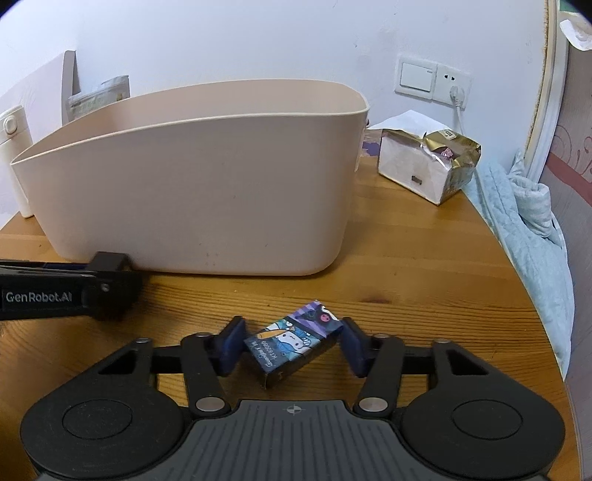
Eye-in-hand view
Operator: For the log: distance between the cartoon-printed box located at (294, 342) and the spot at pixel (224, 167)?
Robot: about 4 inches
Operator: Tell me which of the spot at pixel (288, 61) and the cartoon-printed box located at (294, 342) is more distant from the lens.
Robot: the spot at pixel (288, 61)
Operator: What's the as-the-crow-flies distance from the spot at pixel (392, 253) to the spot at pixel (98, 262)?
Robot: about 9 inches
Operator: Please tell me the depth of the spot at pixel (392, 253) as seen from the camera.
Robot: about 9 inches
